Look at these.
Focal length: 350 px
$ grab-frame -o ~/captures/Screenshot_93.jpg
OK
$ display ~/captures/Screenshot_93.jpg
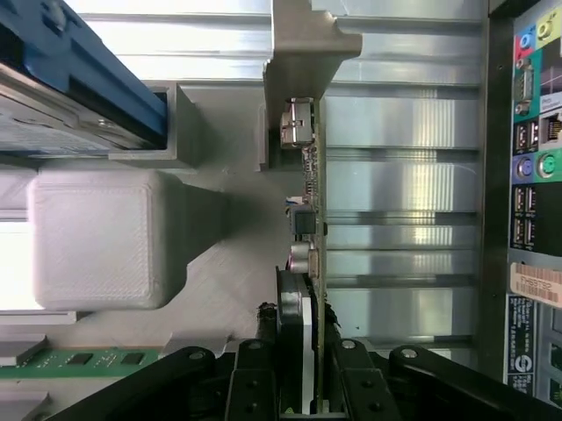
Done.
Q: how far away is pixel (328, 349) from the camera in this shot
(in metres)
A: 0.112
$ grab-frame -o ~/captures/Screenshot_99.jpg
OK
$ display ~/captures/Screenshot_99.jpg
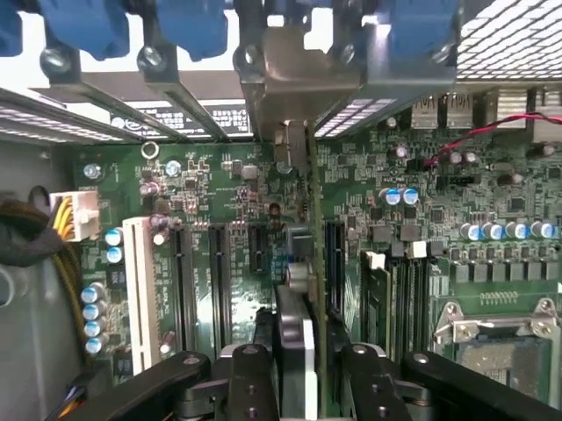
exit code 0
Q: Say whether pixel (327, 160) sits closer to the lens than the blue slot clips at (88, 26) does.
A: no
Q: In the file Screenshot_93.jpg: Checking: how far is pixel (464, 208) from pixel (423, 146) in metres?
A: 0.047
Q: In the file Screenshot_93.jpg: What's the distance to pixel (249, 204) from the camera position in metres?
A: 0.206
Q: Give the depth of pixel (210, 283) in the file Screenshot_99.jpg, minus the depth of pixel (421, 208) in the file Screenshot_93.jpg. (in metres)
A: -0.028
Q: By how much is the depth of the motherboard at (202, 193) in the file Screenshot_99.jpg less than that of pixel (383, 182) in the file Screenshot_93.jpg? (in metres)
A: 0.032
